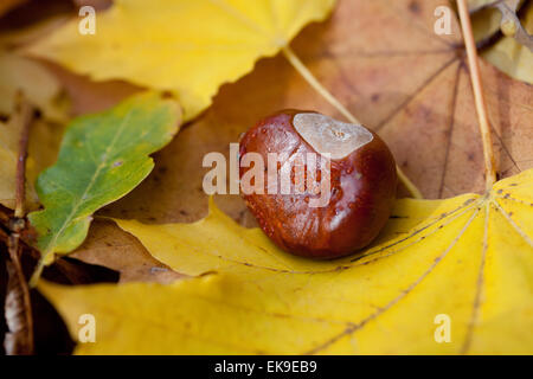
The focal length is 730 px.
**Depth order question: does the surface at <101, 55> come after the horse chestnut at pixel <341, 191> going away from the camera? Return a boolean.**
True

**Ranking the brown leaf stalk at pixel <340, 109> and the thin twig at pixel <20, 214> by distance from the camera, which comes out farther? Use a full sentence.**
Measured from the camera, the farther of the brown leaf stalk at pixel <340, 109> and the thin twig at pixel <20, 214> is the brown leaf stalk.

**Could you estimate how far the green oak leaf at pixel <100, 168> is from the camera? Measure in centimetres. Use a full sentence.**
The distance between the lens and the green oak leaf at pixel <100, 168> is 14.5cm.

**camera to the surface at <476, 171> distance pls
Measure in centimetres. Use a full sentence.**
In this image, the depth of the surface at <476, 171> is roughly 14.2cm.

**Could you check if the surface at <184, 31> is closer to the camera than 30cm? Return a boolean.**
True

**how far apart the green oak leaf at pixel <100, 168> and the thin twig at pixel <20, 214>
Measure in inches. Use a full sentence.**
As the crow flies, the green oak leaf at pixel <100, 168> to the thin twig at pixel <20, 214> is 0.7in.

